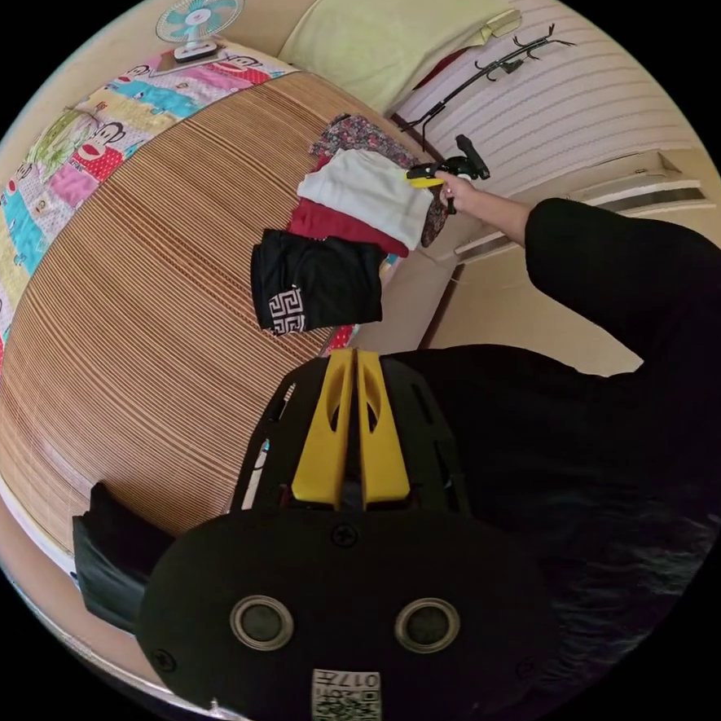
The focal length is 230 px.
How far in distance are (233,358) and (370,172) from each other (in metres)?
0.620

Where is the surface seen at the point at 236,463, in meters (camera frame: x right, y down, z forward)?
(-0.322, 0.270, 0.515)

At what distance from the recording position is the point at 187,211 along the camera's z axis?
0.393 m

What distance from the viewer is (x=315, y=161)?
54.1 cm

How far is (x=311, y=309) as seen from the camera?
1.691 ft

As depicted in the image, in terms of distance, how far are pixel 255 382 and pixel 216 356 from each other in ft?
0.368

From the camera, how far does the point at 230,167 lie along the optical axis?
0.427 metres

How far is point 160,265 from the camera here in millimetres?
379

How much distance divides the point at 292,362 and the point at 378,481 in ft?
1.716

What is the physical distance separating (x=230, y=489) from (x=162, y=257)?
618mm

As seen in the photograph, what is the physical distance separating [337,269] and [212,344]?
34.7 centimetres

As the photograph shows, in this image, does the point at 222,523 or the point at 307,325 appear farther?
the point at 307,325

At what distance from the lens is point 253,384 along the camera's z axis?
515mm

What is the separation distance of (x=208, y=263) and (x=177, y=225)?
0.140 m

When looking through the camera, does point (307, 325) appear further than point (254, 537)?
Yes

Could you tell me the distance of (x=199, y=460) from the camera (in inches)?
18.38

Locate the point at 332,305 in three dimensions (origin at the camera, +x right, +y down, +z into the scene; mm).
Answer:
(-66, -132, 535)

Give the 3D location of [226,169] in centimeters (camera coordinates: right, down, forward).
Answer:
(-36.0, -51.6, 42.1)

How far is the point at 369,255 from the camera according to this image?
55.9cm

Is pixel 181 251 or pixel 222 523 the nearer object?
pixel 222 523

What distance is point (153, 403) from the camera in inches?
15.92
